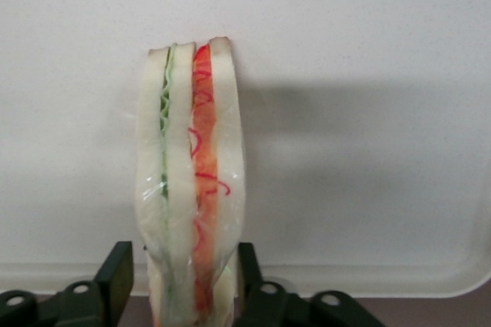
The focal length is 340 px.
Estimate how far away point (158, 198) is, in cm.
13.6
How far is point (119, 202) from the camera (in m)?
0.229
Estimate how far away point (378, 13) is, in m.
0.184
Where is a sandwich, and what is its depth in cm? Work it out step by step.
Pixel: (190, 198)
Edge pixels: (135, 196), (245, 196)
Size in the image = 245 - 135 = 110 px
Real size ~ 4.5 cm
Depth = focal length * real size / size in the image = 340 * 4.5 / 110 = 13.9 cm
